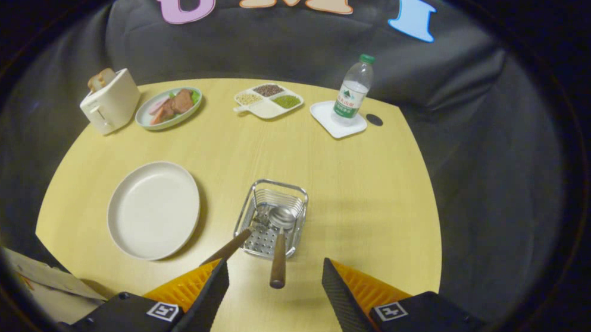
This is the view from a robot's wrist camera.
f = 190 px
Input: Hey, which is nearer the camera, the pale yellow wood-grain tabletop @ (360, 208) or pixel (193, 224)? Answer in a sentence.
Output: Of the pale yellow wood-grain tabletop @ (360, 208) and pixel (193, 224), the one in front from the camera's view is pixel (193, 224).
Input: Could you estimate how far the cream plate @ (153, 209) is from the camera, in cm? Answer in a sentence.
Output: Along the camera's viewing axis, the cream plate @ (153, 209) is 29.7 centimeters out.
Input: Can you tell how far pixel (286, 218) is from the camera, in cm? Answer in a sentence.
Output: Pixel (286, 218) appears at a camera distance of 31.4 centimeters.
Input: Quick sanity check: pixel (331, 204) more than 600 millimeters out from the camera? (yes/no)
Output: no
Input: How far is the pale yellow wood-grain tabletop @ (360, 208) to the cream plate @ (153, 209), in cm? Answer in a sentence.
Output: The actual distance between the pale yellow wood-grain tabletop @ (360, 208) and the cream plate @ (153, 209) is close to 41.3 centimeters.
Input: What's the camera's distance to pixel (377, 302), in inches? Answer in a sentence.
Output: In camera coordinates, pixel (377, 302) has a depth of 2.7 inches.
